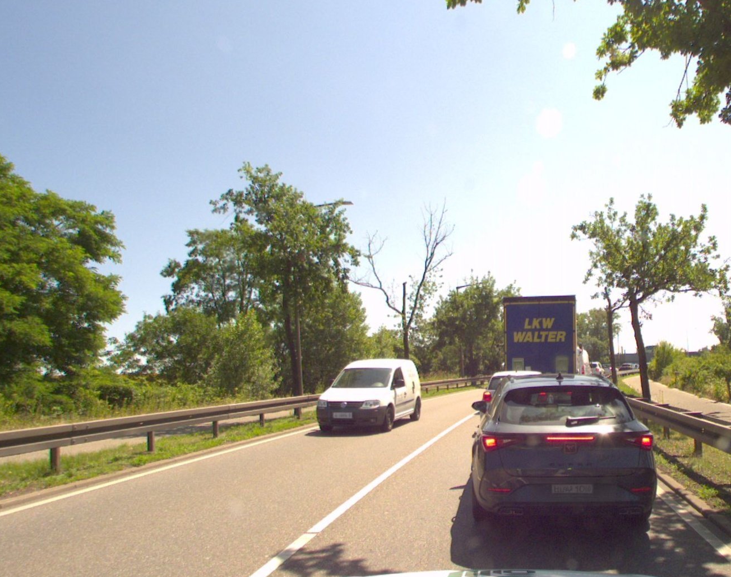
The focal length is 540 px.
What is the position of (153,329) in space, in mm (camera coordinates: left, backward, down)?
(11076, -33067, 2434)

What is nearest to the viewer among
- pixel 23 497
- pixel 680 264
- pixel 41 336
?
pixel 23 497

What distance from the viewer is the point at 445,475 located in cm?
740

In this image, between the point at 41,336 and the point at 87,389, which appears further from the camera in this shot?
the point at 87,389

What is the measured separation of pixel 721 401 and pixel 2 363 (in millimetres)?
24742

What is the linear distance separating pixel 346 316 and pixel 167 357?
10.2 meters

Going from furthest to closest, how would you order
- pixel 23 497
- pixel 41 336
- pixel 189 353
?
pixel 189 353 > pixel 41 336 > pixel 23 497

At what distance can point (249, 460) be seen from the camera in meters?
9.57

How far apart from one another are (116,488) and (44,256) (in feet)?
62.1

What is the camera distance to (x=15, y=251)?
23277mm

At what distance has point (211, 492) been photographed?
7.06 metres

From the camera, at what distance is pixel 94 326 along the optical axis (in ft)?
81.8

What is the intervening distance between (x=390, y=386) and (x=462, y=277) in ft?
92.5

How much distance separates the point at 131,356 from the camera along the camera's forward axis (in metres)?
37.1

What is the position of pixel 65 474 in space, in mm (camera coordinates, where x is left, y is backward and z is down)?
(4034, -8382, 2601)

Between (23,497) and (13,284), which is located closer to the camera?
(23,497)

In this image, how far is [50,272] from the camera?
2369 centimetres

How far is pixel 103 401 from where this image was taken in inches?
927

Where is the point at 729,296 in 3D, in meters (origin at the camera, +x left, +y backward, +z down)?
(-9.44, -12.60, 0.08)

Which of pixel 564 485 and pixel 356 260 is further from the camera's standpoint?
pixel 356 260

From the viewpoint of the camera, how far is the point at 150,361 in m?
35.3

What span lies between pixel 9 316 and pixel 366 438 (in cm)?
1699

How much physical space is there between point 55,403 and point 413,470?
19.2 metres
